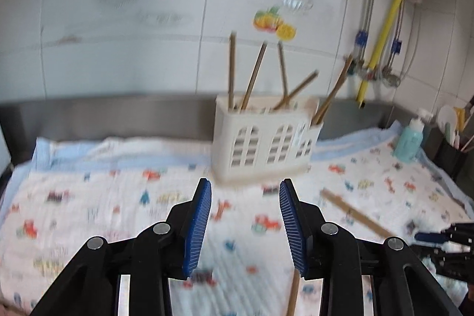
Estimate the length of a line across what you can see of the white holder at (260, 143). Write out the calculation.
Real size ~ 14.2 cm
Opposite edges: (266, 177), (267, 96)
Size in pixels = sqrt((267 - 266)**2 + (177 - 96)**2) = 81 px
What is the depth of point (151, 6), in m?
0.34
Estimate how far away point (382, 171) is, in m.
0.47
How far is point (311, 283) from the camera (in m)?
0.23
